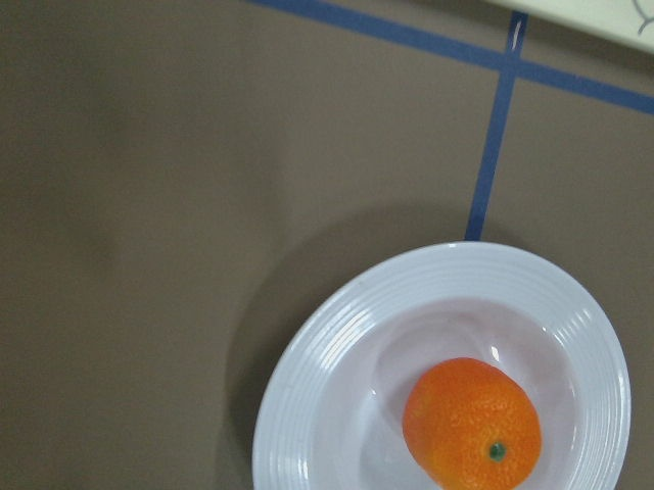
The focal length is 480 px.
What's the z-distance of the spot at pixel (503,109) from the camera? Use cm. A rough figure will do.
25

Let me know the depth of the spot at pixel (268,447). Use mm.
220

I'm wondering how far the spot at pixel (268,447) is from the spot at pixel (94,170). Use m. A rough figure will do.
0.15

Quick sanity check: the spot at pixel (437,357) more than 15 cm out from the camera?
Yes

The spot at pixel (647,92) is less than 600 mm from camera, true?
Yes

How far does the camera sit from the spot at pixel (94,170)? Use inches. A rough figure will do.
9

